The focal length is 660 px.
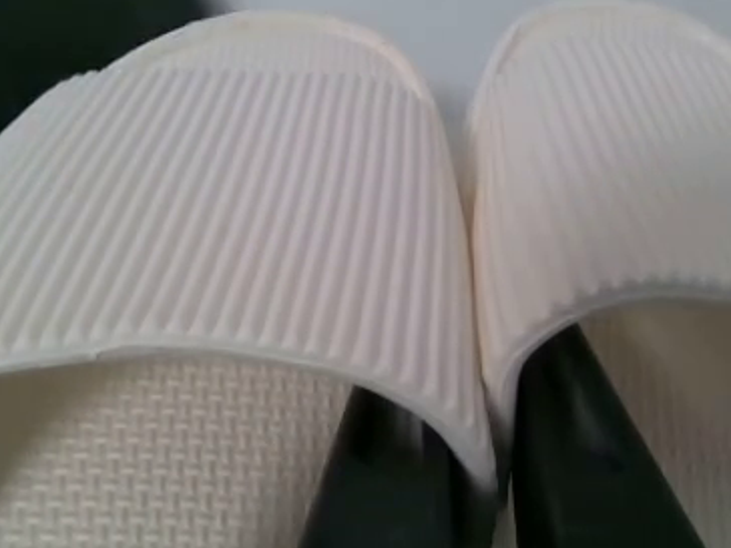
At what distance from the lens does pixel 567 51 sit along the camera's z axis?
14.6 centimetres

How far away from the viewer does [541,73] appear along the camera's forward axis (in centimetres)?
14.1

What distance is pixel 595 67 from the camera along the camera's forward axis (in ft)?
0.45

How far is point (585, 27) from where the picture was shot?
6.17 inches
